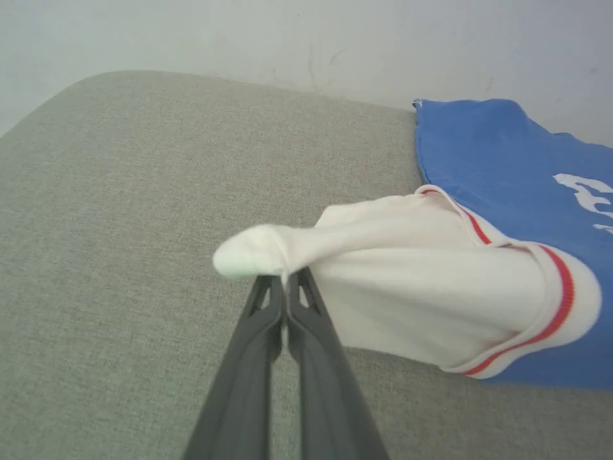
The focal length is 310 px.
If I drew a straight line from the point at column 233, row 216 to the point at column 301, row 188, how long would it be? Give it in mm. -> 57 millimeters
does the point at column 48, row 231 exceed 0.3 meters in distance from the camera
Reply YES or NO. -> NO
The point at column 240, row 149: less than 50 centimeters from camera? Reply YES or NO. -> YES
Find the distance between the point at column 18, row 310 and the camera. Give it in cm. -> 17 centimeters
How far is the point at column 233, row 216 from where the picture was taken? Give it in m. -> 0.22 meters
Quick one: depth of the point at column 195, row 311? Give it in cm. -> 17 centimeters
